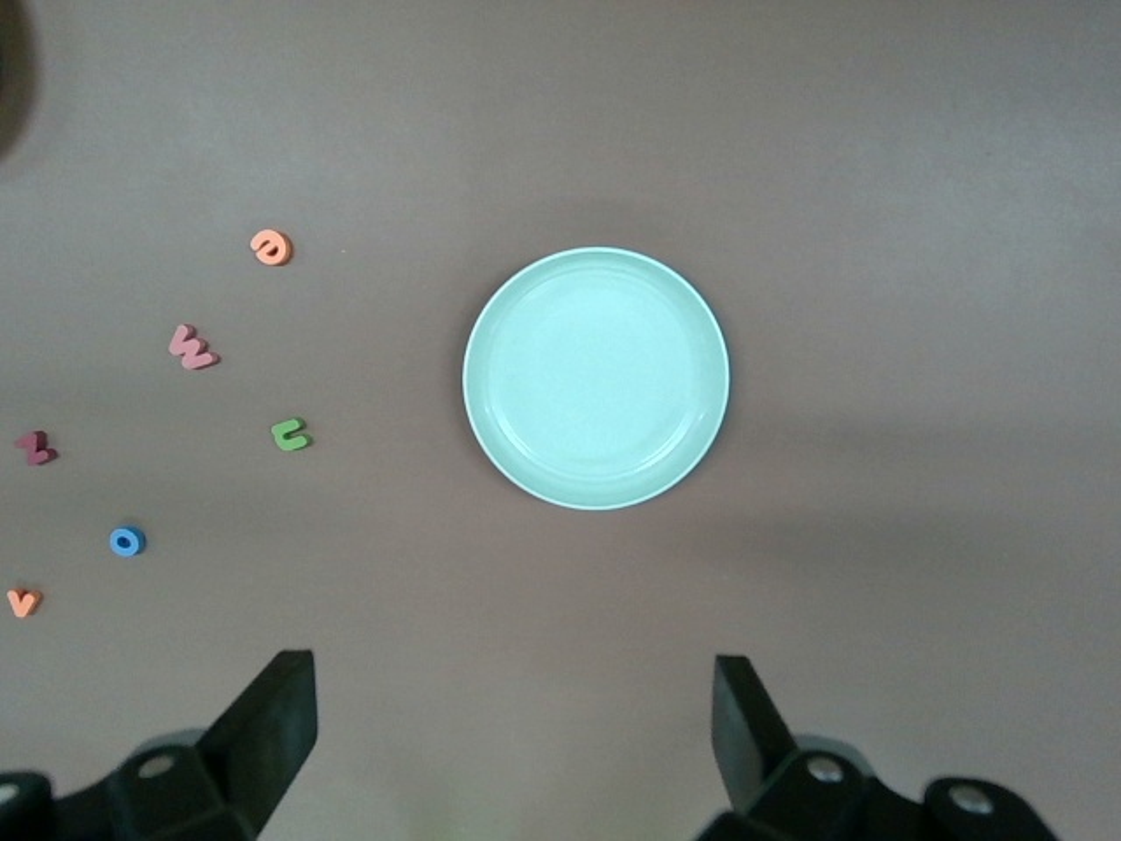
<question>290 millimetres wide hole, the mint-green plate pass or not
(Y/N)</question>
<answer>Y</answer>
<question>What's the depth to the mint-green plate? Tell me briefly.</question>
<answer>Close to 520 millimetres.</answer>
